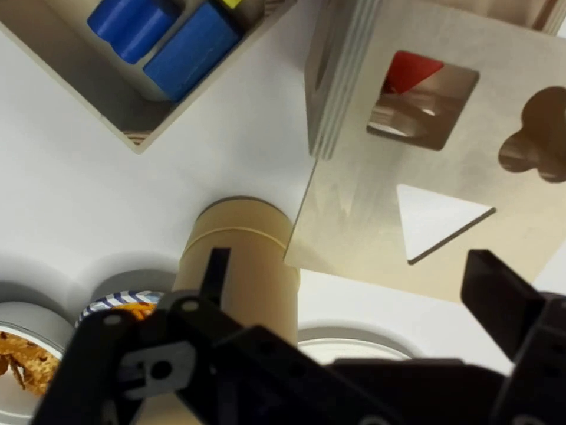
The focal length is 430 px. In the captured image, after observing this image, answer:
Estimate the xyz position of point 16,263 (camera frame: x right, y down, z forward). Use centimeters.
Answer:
(-25.2, 4.8, 39.9)

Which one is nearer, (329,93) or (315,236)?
(329,93)

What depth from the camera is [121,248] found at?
389 millimetres

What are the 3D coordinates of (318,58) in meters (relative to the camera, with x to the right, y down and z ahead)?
(0.019, -0.084, 0.237)

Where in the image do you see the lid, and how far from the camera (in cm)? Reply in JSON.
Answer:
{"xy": [461, 172], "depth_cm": 19.9}

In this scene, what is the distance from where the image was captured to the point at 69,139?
334 millimetres

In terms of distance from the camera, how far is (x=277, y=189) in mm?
356

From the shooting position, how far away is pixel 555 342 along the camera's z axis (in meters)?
0.096

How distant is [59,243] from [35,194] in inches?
2.03

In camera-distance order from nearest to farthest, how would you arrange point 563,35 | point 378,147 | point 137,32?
point 378,147, point 137,32, point 563,35

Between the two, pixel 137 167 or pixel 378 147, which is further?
pixel 137 167

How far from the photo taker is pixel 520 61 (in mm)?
176

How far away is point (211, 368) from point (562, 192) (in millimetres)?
184

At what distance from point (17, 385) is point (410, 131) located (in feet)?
1.555

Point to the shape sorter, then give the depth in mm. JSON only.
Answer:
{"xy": [349, 77], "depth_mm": 167}

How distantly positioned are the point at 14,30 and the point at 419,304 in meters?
0.386

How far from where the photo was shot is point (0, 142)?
0.335m

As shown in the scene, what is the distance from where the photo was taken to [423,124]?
21.5 centimetres

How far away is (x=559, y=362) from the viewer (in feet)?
0.295
